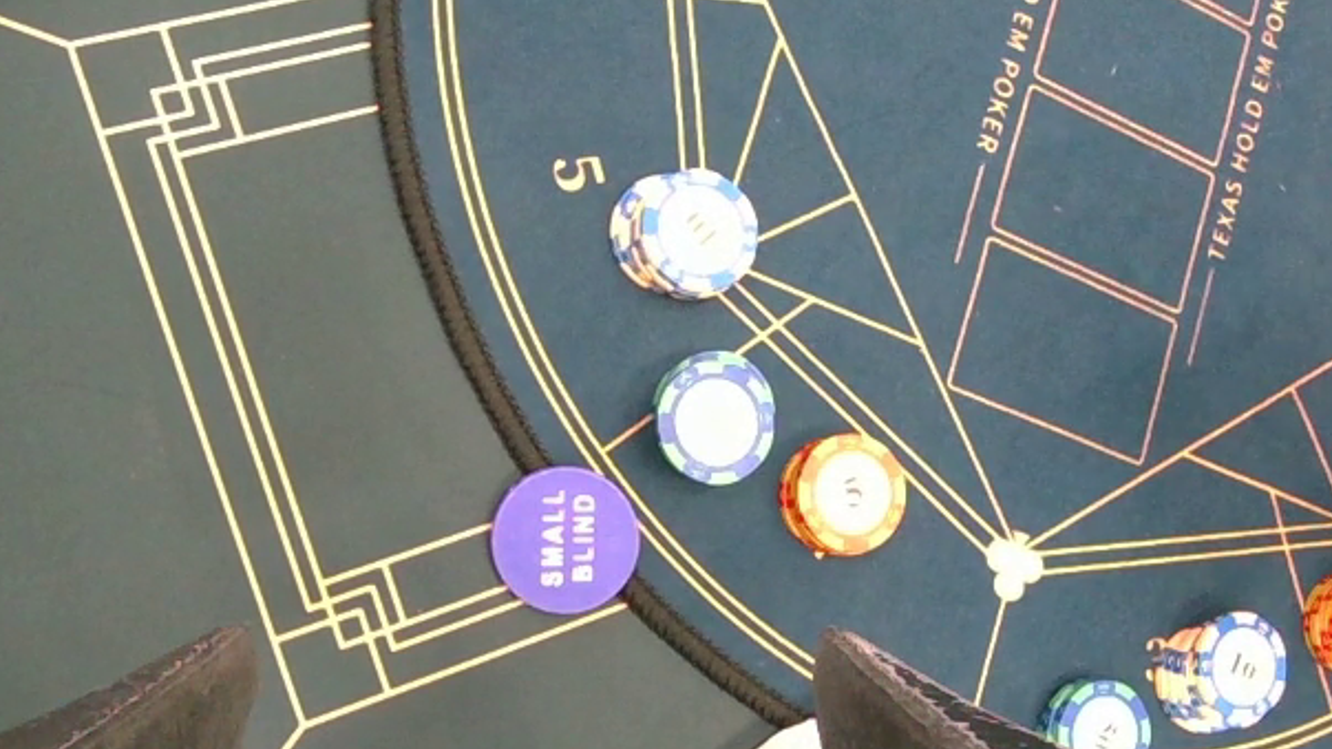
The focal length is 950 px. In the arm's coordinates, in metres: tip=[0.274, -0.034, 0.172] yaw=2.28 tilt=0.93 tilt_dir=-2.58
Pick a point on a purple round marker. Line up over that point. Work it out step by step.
Purple round marker: pixel (566, 531)
Going straight down, the gripper lands at: (452, 606)
Gap right in the image ≈ 0.036 m
Gap up in the image ≈ 0.025 m
Image right, in the arm's axes = (cos(yaw), sin(yaw)) = (cos(2.28), sin(2.28)) = (-0.651, 0.759)
Image up, in the arm's axes = (-sin(yaw), cos(yaw)) = (-0.759, -0.651)
Move = gap right × image right + gap up × image up = 0.036 × (-0.651, 0.759) + 0.025 × (-0.759, -0.651) = (-0.042, 0.011) m
Goal = tip + move = (0.274, -0.034) + (-0.042, 0.011) = (0.232, -0.023) m
Distance to move = √((-0.042)² + 0.011²) = 0.043 m
Lined up before moving (within 0.02 m)? 0.043 ≥ 0.02, so no
